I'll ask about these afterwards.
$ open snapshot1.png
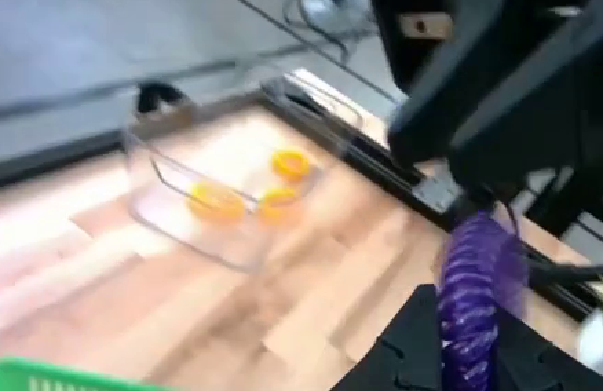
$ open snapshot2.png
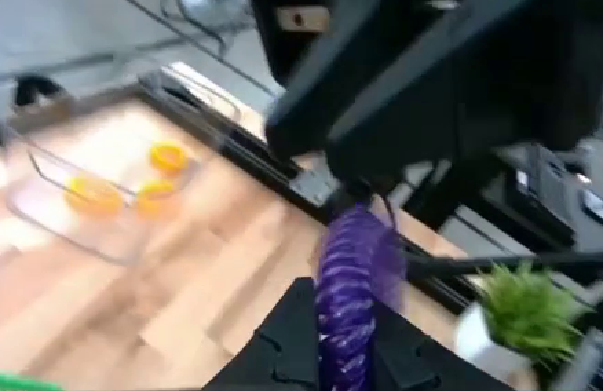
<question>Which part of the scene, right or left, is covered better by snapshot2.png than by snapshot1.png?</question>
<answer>right</answer>
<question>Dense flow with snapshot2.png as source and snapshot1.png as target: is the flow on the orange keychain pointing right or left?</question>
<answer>right</answer>
